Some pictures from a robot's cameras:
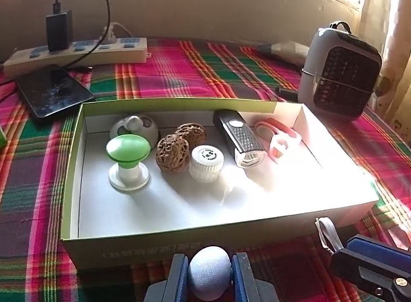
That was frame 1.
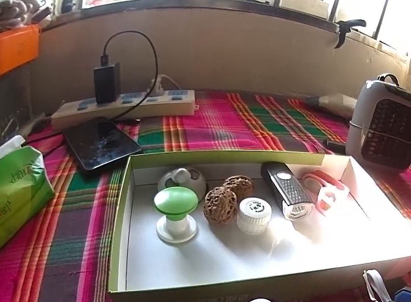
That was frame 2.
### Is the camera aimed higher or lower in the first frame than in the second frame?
Lower.

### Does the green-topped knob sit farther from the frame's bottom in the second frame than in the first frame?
No.

